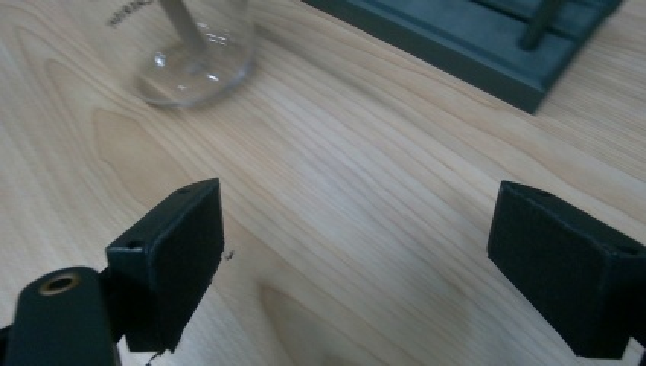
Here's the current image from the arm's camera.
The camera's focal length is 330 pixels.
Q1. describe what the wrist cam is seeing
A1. A light wood-grain surface with two black gripper fingers reaching in from the left and right. A clear cup or glass with something rod-like in or behind it is at the top left, and part of a dark green-grey rack or tray is at the top right. Nothing is between the fingers.

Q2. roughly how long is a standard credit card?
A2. About 8.6 cm.

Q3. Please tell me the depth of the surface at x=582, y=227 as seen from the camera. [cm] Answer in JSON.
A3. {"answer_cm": 6.6}

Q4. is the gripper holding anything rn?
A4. No, nothing's between the fingers.

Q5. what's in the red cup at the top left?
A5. It's clear, not red; a greyish rod shows in or behind it.

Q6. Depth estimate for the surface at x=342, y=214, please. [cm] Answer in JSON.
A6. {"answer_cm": 13.0}

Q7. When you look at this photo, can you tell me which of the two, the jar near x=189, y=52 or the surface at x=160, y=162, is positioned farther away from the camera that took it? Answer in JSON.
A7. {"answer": "jar near x=189, y=52"}

